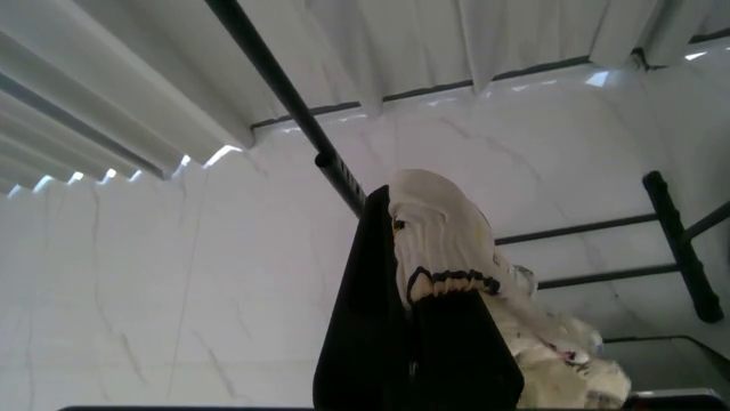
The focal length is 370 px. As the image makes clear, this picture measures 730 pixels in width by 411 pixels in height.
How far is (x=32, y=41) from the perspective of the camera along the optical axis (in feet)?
3.136

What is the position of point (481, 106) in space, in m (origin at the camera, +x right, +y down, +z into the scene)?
(0.409, -0.350, 1.272)

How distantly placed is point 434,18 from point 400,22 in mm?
98

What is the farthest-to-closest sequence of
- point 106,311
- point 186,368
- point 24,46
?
1. point 106,311
2. point 186,368
3. point 24,46

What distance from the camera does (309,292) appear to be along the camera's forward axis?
1191 mm

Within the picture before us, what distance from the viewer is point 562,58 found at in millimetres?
1215

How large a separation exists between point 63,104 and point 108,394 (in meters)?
0.966

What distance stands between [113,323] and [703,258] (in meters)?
1.857

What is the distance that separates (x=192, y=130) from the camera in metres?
1.377

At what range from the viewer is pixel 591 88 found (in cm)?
118.9

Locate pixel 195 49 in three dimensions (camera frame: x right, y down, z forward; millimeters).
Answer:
(-525, -497, 1150)

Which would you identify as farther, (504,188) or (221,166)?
(221,166)

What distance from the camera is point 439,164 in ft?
4.048

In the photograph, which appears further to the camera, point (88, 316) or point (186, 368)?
point (88, 316)

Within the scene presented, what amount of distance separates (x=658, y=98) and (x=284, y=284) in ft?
4.294

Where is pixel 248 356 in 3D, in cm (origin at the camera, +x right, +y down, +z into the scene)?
(-36.4, 47.0, 116.7)

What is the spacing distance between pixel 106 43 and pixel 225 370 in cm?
101.1

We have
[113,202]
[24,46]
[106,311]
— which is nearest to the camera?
[24,46]

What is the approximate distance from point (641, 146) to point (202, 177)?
152.3 cm

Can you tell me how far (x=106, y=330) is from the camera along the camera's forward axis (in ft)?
4.409

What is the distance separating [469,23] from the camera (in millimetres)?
1062

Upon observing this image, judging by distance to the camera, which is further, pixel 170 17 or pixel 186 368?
pixel 186 368

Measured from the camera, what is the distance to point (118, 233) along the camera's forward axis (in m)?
1.496
